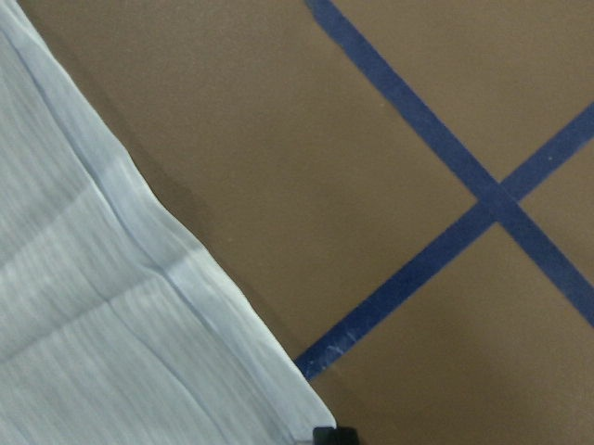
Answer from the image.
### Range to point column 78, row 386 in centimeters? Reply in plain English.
Approximately 16.6 centimetres.

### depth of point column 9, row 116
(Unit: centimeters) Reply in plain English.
Around 17.6 centimetres.

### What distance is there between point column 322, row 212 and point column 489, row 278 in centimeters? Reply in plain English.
Around 6.7 centimetres, point to point.

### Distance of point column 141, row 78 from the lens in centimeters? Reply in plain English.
I'd say 17.6 centimetres.

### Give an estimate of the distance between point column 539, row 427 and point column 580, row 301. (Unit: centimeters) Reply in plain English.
Roughly 4.8 centimetres.

